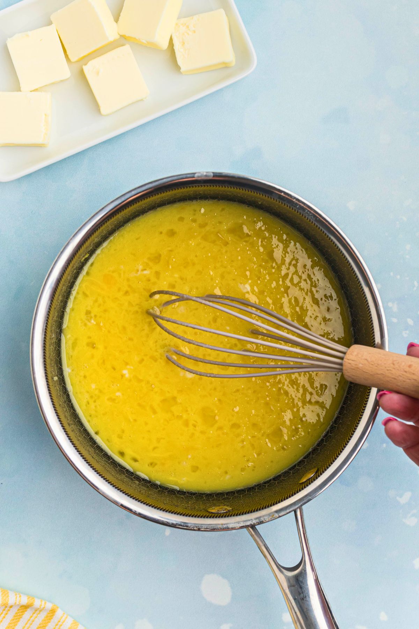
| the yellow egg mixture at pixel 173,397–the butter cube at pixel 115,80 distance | 0.207 m |
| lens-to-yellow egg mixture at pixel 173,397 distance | 0.391 m |
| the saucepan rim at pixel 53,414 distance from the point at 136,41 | 0.244 m |
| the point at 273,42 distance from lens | 0.428 m |
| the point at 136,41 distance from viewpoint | 0.423 m |
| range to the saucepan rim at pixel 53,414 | 0.370 m |
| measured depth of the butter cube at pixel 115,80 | 0.422 m |
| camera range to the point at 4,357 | 0.422 m |
